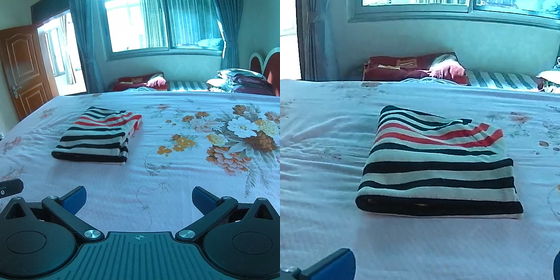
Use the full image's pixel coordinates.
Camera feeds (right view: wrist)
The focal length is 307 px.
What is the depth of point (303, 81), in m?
0.811
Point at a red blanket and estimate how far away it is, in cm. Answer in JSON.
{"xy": [414, 66], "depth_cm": 183.7}
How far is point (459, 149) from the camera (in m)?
0.466
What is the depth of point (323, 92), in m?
0.754
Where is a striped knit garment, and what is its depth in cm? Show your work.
Location: (438, 168)
Endpoints: (367, 157), (513, 172)
Apparent size = sqrt((513 - 367)**2 + (172 - 157)**2) = 147 px
Physical size ~ 20.8 cm
Depth = focal length * physical size / apparent size = 307 * 20.8 / 147 = 43.4 cm
